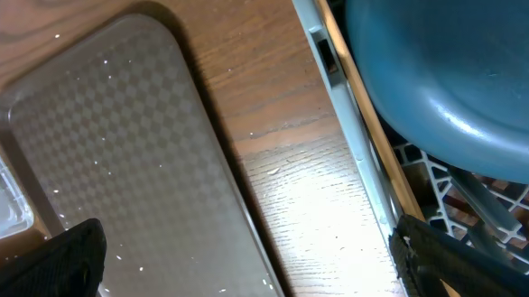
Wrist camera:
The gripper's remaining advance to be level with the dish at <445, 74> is 6.4 centimetres.
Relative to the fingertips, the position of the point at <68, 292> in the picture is lower.
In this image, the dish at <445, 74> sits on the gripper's right.
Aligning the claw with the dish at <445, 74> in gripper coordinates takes 9.4 centimetres to the right and 4.1 centimetres up.
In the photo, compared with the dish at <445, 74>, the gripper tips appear lower.
